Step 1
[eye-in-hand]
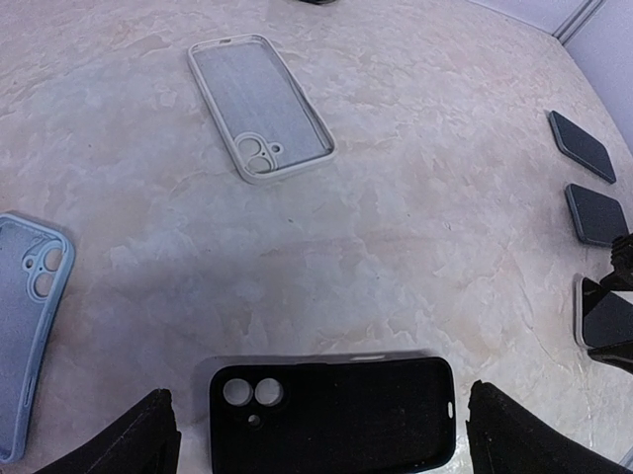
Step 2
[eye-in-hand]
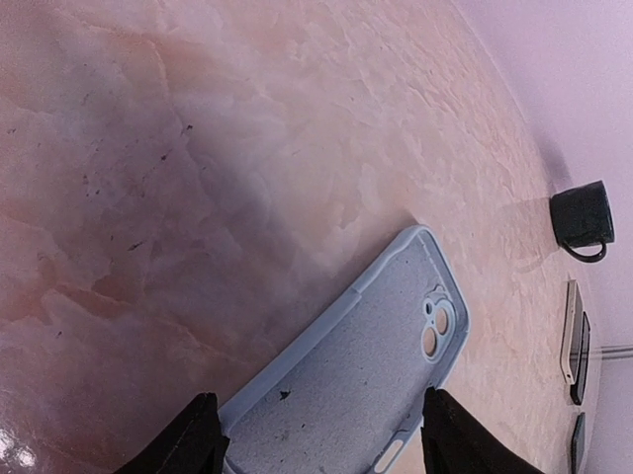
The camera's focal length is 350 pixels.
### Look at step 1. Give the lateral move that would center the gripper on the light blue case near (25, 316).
Left by 0.178m.

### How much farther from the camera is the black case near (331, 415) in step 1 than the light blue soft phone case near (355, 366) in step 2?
0.044m.

